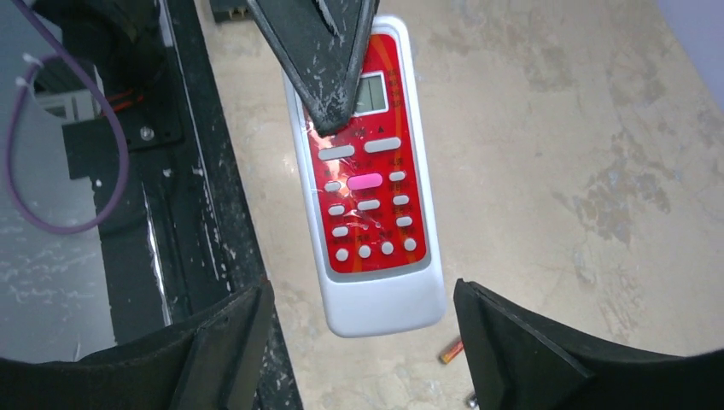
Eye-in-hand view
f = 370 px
- how far is the remote control at column 363, row 164 away from the gripper tips
Measure in centimetres. A rough figure will do.
= 5
